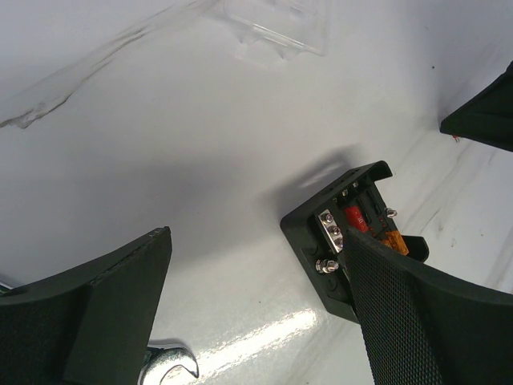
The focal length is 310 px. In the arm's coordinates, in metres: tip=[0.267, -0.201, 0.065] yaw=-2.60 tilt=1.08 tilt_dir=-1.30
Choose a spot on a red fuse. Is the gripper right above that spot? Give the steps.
Red fuse: at (353, 214)
Going straight down, the gripper lands at: (207, 233)
Offset right in the image ≈ 0.092 m
Offset up in the image ≈ 0.013 m
Image right, in the arm's axes = (cos(yaw), sin(yaw)) = (cos(-2.60), sin(-2.60)) = (-0.857, -0.516)
Image up, in the arm's axes = (-sin(yaw), cos(yaw)) = (0.516, -0.857)
Move = offset right × image right + offset up × image up = 0.092 × (-0.857, -0.516) + 0.013 × (0.516, -0.857) = (-0.072, -0.059) m
Target = tip + move = (0.267, -0.201) + (-0.072, -0.059) = (0.195, -0.260) m
Length of the move = √((-0.072)² + (-0.059)²) = 0.093 m
Lined up (within 0.02 m)? 0.093 ≥ 0.02, so no
